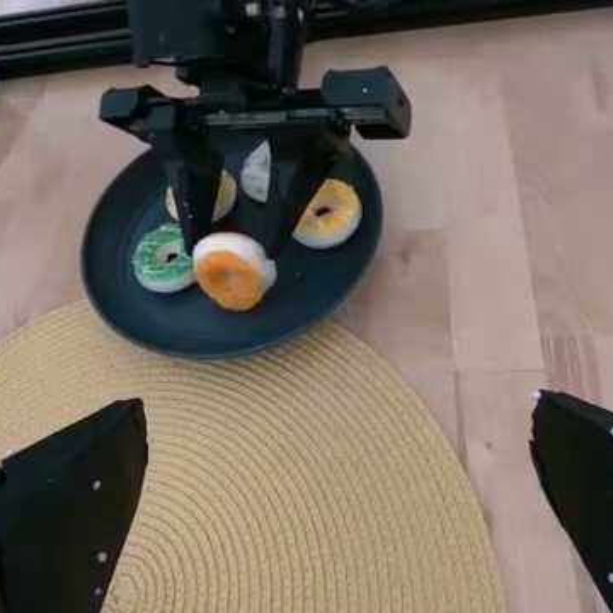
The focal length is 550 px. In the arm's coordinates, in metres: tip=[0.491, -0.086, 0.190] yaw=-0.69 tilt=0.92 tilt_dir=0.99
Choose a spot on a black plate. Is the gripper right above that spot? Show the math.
Black plate: at (118, 292)
Spot straight below the gripper: (366, 556)
Error right in the picture ≈ -0.143 m
Error up in the picture ≈ 0.158 m
Picture right, in the arm's axes = (cos(yaw), sin(yaw)) = (cos(-0.69), sin(-0.69)) = (0.771, -0.637)
Picture up, in the arm's axes = (-sin(yaw), cos(yaw)) = (0.637, 0.771)
Move = error right · picture right + error up · picture up = -0.143 · (0.771, -0.637) + 0.158 · (0.637, 0.771) = (-0.010, 0.213) m
New position = tip + move = (0.491, -0.086) + (-0.010, 0.213) = (0.481, 0.127) m
Length of the move = √((-0.010)² + 0.213²) = 0.213 m
Lined up (within 0.02 m)? 0.213 ≥ 0.02, so no
